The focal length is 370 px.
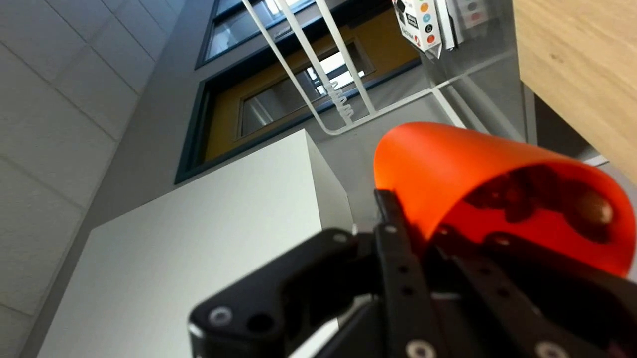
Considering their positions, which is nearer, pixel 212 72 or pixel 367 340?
pixel 367 340

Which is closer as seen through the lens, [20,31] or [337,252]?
[337,252]

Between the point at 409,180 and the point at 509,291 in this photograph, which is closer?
the point at 509,291

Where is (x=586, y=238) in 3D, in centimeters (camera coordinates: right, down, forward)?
(11.3, 2.5, 15.5)

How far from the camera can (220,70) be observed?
117.15 inches

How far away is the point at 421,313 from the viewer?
0.08 metres

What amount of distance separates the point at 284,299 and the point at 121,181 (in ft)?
8.23

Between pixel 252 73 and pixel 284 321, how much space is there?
3.18 meters

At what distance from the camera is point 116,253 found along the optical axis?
1065 mm

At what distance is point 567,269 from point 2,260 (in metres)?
2.06

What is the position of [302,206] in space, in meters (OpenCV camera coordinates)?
(-0.047, 0.065, 0.901)

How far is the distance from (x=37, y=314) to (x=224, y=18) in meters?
3.10

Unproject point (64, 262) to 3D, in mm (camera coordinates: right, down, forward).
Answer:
(-1281, 414, 1825)

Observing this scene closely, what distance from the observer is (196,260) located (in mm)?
921

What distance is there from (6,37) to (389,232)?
2597mm

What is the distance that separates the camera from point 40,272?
5.552 ft

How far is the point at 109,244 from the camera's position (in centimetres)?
110.7

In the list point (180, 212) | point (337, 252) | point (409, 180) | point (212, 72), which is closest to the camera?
point (337, 252)

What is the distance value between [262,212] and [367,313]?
87.1cm

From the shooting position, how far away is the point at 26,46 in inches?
80.04

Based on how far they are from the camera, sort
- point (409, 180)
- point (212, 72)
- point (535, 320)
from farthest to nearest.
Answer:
point (212, 72) → point (409, 180) → point (535, 320)

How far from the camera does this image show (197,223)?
1.02 m

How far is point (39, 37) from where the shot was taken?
2.15 m
